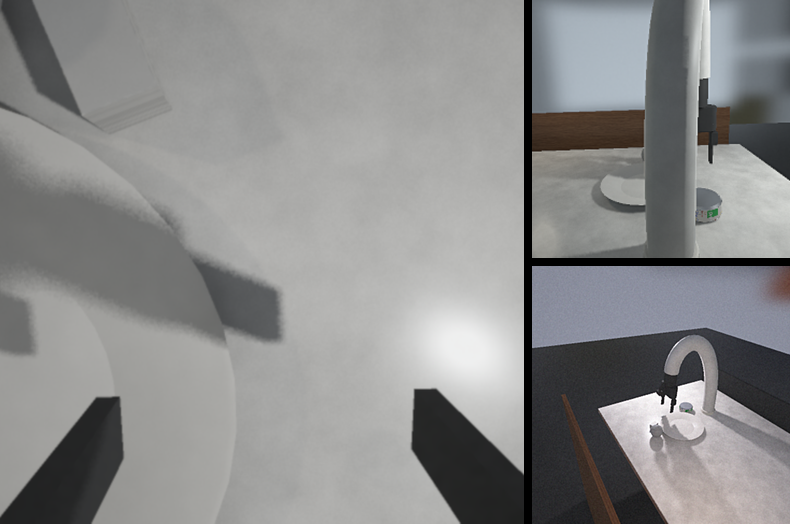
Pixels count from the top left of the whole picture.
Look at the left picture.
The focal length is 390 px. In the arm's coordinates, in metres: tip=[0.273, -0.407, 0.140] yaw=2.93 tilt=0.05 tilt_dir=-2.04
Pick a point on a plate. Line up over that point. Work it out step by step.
Plate: pixel (57, 325)
Spot straight below the gripper: (262, 361)
Gap right in the picture ≈ -0.085 m
Gap up in the picture ≈ 0.020 m
Picture right, in the arm's axes = (cos(yaw), sin(yaw)) = (cos(2.93), sin(2.93)) = (-0.978, 0.210)
Picture up, in the arm's axes = (-sin(yaw), cos(yaw)) = (-0.210, -0.978)
Move = gap right × picture right + gap up × picture up = -0.085 × (-0.978, 0.210) + 0.020 × (-0.210, -0.978) = (0.079, -0.037) m
Target = tip + move = (0.273, -0.407) + (0.079, -0.037) = (0.352, -0.444) m
Distance to move = √(0.079² + (-0.037)²) = 0.087 m
Lined up before moving (within 0.02 m)? 0.087 ≥ 0.02, so no
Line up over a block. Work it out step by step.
Block: pixel (104, 62)
Spot straight below the gripper: (262, 361)
Gap right in the picture ≈ -0.053 m
Gap up in the picture ≈ 0.114 m
Picture right, in the arm's axes = (cos(yaw), sin(yaw)) = (cos(2.93), sin(2.93)) = (-0.978, 0.210)
Picture up, in the arm's axes = (-sin(yaw), cos(yaw)) = (-0.210, -0.978)
Move = gap right × picture right + gap up × picture up = -0.053 × (-0.978, 0.210) + 0.114 × (-0.210, -0.978) = (0.028, -0.123) m
Target = tip + move = (0.273, -0.407) + (0.028, -0.123) = (0.301, -0.530) m
Distance to move = √(0.028² + (-0.123)²) = 0.126 m
Lined up before moving (within 0.02 m)? 0.126 ≥ 0.02, so no
